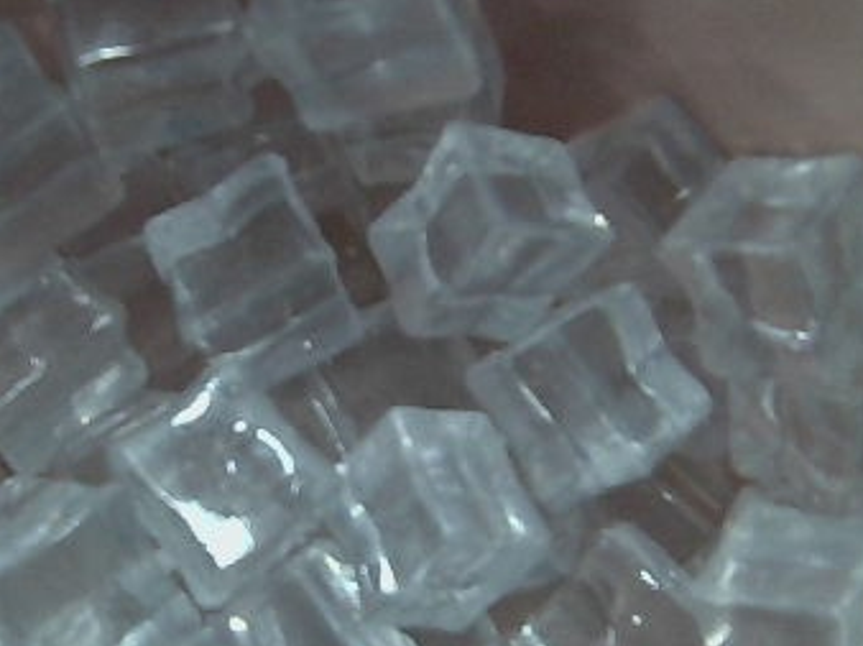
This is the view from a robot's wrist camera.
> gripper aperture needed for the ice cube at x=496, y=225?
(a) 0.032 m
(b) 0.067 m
a
